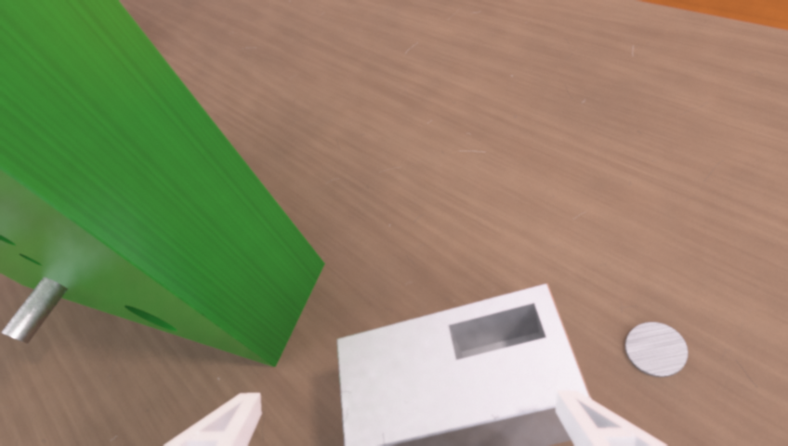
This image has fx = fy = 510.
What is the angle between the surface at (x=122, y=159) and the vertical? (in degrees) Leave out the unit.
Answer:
0
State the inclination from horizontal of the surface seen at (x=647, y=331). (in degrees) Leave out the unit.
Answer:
0
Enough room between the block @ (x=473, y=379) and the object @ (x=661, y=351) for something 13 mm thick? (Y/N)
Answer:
Y.
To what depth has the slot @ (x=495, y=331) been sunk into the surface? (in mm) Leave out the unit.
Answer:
21
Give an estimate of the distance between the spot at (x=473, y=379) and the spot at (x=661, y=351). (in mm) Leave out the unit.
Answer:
69
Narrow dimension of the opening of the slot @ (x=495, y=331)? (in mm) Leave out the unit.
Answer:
11
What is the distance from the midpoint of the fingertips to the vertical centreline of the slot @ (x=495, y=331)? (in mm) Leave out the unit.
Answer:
31
